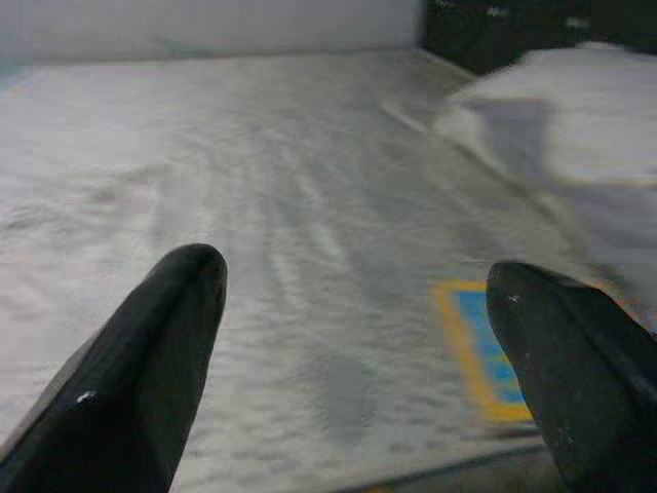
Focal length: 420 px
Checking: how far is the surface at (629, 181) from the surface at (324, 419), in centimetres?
39.7 centimetres

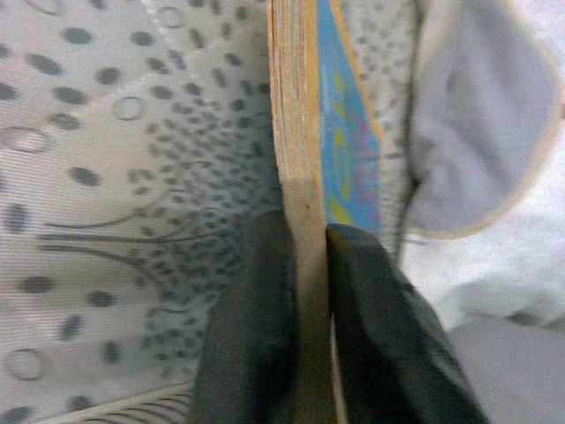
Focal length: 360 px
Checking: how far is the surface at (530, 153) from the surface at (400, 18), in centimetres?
13.0 centimetres

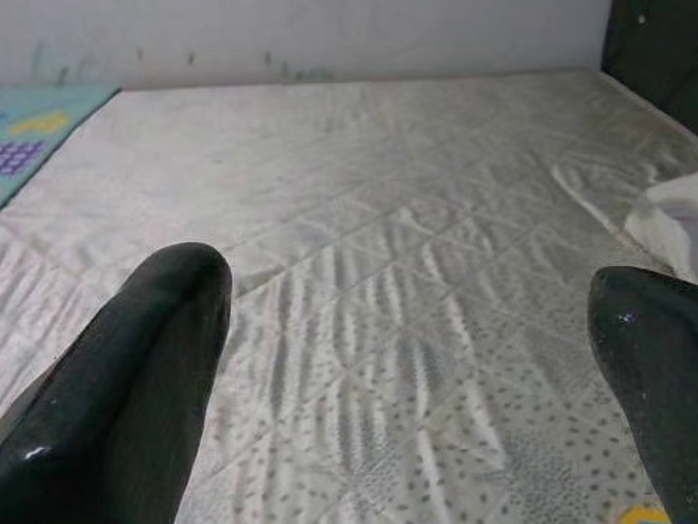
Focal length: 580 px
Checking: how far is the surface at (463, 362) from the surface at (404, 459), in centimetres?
13.6 centimetres

